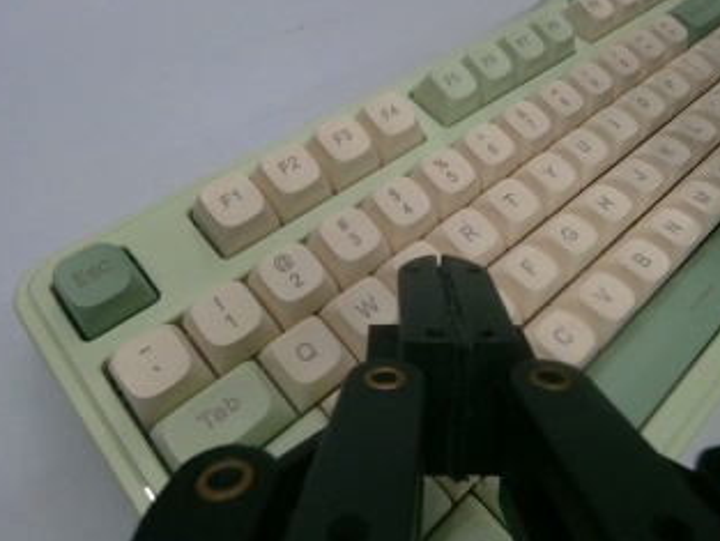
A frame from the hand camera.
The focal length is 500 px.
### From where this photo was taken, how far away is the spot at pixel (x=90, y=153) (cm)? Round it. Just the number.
20

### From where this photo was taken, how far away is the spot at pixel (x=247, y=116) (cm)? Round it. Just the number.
21

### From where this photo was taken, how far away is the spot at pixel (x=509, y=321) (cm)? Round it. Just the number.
8

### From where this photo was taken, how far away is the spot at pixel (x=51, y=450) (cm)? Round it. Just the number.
14

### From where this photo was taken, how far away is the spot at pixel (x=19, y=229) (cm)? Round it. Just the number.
18

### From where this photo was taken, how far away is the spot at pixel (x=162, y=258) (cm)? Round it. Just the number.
14

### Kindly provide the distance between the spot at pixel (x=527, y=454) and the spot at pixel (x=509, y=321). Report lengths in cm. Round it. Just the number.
2

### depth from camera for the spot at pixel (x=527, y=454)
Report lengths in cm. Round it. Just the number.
6

